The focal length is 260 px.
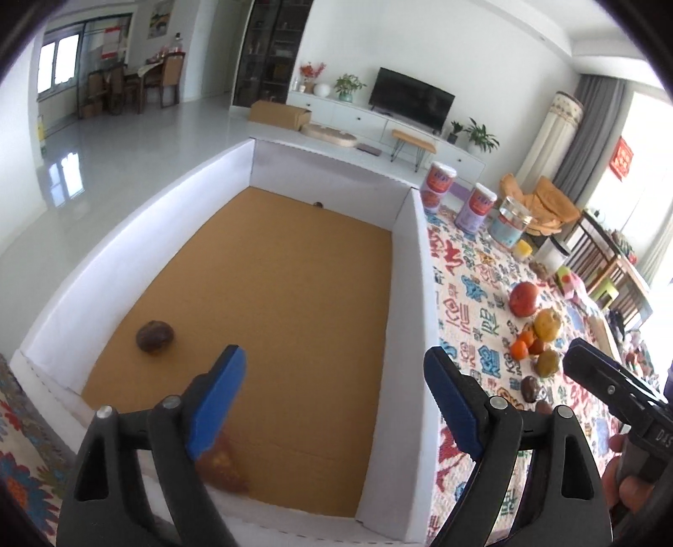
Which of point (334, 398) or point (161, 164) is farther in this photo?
point (161, 164)

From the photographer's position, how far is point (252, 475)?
16.5cm

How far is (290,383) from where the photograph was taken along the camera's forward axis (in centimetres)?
23.6

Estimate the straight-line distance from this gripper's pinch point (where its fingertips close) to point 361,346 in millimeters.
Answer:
166

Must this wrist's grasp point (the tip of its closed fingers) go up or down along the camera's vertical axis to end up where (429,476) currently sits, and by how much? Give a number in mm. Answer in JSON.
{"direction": "down", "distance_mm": 88}

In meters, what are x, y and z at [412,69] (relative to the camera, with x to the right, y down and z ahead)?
(0.861, -2.263, 2.042)

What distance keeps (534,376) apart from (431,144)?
2659mm

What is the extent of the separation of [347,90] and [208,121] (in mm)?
1606

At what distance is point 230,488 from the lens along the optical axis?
0.147m

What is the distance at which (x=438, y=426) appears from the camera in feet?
0.473

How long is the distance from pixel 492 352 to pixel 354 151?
2.479 metres

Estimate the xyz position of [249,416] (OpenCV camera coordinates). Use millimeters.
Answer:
(-76, 124, 202)

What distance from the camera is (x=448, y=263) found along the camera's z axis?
0.462 metres

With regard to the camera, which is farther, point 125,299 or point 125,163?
point 125,163

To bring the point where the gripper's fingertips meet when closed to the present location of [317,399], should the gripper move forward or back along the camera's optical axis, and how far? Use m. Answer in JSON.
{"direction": "forward", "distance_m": 0.101}

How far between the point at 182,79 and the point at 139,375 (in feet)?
14.586

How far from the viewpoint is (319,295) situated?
0.322m

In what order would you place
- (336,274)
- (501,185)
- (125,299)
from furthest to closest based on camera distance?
1. (501,185)
2. (336,274)
3. (125,299)

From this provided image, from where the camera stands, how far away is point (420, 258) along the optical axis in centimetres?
27.1

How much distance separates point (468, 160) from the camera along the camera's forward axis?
2393mm

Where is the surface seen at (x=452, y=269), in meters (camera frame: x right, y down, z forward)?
(0.224, -0.017, 0.452)

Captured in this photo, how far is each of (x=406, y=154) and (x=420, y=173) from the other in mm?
306

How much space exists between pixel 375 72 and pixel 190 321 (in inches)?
121.31

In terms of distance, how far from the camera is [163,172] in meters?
1.427

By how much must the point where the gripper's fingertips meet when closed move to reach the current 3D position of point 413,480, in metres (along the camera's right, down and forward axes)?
(0.050, 0.089, -0.012)

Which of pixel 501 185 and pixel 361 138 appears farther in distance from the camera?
pixel 361 138

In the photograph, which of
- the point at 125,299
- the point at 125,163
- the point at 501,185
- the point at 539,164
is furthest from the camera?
the point at 539,164
